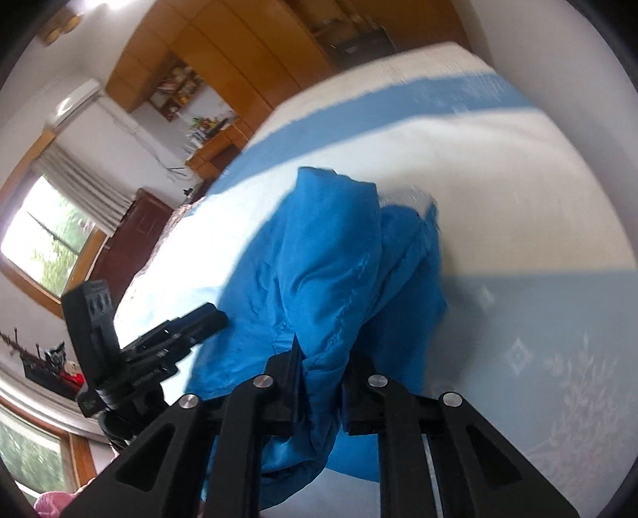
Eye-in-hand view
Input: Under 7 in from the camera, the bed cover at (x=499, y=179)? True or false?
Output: false
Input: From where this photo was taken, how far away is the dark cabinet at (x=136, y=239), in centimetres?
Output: 219.7 cm
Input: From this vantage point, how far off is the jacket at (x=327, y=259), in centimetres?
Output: 9.9 cm
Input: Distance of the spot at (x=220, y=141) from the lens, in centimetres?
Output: 248.7 cm
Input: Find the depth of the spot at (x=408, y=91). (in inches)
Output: 19.1 in
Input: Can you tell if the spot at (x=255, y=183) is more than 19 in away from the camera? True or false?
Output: true
